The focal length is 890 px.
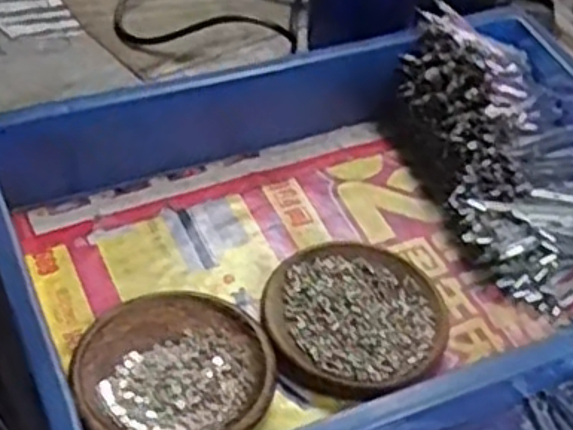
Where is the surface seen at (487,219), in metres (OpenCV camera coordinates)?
(0.134, 0.003, 0.598)

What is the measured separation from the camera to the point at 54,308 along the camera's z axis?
54.9cm

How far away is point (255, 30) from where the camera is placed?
0.756 meters

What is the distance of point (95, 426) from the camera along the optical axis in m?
0.484

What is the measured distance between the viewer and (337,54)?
64.8 cm

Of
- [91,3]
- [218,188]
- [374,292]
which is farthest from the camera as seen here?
[91,3]

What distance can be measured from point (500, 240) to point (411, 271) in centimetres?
6.4

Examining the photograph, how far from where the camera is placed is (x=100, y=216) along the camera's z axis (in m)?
0.607

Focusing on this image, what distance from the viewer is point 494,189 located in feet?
1.992

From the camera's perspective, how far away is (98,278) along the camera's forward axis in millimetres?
576

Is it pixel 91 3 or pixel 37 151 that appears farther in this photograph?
pixel 91 3

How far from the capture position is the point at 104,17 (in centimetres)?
75.8

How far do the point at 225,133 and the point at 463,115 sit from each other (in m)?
0.168

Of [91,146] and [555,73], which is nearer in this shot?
[91,146]

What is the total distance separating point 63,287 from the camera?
0.560 metres

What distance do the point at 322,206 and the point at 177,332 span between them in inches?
6.11

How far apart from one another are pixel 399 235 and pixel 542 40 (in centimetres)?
19.5

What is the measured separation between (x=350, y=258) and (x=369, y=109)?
146 mm

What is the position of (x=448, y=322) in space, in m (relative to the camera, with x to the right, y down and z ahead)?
(0.102, 0.068, 0.562)

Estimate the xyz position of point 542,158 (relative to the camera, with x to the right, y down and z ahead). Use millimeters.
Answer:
(178, -39, 624)

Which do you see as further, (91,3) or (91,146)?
(91,3)

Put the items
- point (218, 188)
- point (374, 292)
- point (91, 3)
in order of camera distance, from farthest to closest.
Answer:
point (91, 3) → point (218, 188) → point (374, 292)

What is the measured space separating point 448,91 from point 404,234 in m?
0.105
